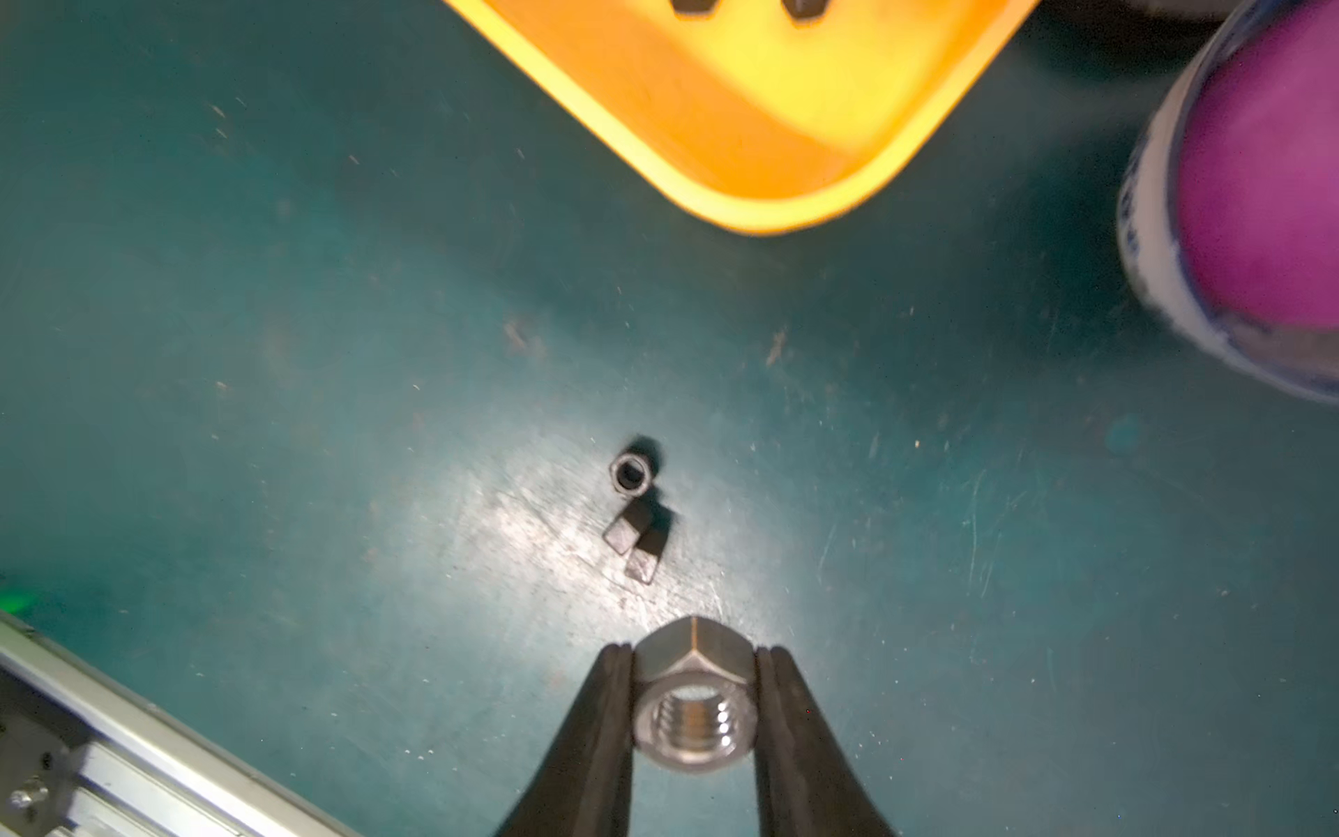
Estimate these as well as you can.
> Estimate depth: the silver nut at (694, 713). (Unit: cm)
9.1cm
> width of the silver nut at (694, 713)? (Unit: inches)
0.8in
